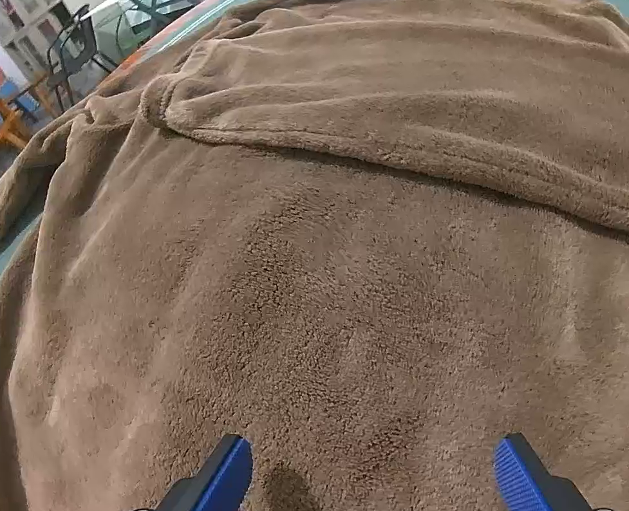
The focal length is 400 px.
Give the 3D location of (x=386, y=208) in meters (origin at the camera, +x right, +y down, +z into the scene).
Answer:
(0.030, -0.021, 0.167)

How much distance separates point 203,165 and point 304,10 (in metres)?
0.211

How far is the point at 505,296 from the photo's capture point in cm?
13.2

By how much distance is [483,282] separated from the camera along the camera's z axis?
138 mm

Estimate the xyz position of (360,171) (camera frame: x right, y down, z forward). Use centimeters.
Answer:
(2.0, -4.0, 18.3)

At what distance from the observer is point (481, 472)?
0.336 ft

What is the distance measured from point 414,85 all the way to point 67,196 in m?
0.229

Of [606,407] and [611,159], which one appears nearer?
[606,407]

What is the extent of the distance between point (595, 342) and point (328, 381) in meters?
0.098

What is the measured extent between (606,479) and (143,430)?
175 millimetres

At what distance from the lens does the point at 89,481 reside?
13.6cm

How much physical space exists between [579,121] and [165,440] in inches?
9.12

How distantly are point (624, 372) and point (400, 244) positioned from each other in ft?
0.328

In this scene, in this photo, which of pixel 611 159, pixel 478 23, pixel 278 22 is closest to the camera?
pixel 611 159

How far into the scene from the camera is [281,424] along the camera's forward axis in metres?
0.129

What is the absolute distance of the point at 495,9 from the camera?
0.246 metres

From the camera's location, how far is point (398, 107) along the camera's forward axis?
0.576 feet

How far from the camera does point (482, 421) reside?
11.1 cm

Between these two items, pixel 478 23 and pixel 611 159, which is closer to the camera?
pixel 611 159

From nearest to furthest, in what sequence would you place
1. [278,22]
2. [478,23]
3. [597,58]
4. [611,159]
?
1. [611,159]
2. [597,58]
3. [478,23]
4. [278,22]

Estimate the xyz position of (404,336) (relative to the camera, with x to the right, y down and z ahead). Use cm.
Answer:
(3.2, 2.8, 13.5)

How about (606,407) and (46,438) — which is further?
(46,438)

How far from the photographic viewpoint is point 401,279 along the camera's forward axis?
14.6 cm
